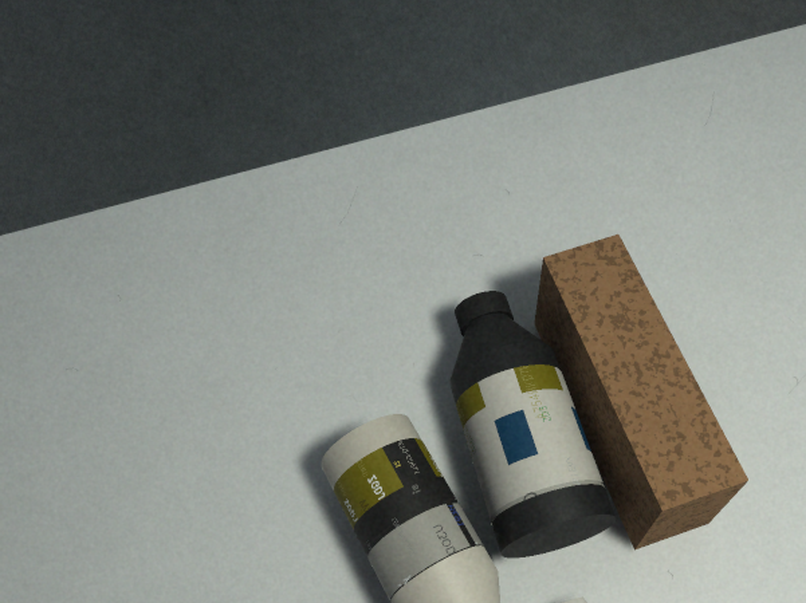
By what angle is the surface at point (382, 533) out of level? 36 degrees
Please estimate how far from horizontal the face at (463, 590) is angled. 28 degrees
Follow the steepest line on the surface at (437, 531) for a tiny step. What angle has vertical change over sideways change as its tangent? 18 degrees
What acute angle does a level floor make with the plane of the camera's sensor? 29 degrees
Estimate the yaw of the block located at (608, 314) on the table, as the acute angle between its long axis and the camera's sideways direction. 72 degrees
